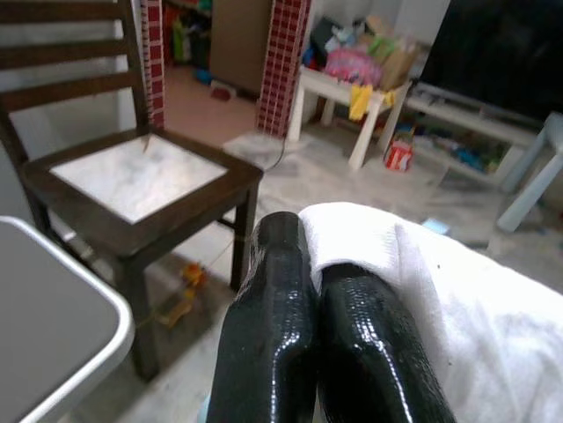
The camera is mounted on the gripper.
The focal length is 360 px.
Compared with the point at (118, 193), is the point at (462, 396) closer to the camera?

Yes.

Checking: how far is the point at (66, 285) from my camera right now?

548 mm.

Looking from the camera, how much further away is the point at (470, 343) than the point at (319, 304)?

23 mm.

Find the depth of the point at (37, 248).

596 mm.

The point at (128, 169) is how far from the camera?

819 mm.

